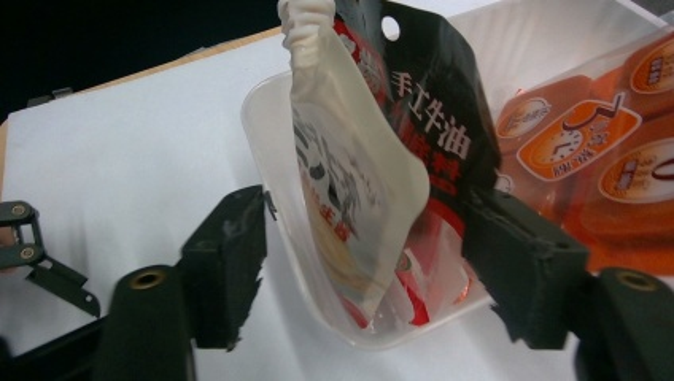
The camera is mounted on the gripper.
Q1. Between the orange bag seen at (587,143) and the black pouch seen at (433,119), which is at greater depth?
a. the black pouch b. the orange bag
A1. b

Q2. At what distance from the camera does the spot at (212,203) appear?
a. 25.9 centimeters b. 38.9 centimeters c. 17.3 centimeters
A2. a

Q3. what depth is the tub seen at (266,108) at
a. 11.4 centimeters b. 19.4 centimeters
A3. b

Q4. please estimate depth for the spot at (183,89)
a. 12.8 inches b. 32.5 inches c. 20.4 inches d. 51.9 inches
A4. a

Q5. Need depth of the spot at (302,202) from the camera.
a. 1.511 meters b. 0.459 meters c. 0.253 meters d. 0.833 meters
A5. c

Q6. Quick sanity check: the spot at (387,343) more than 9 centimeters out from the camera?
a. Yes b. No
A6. a

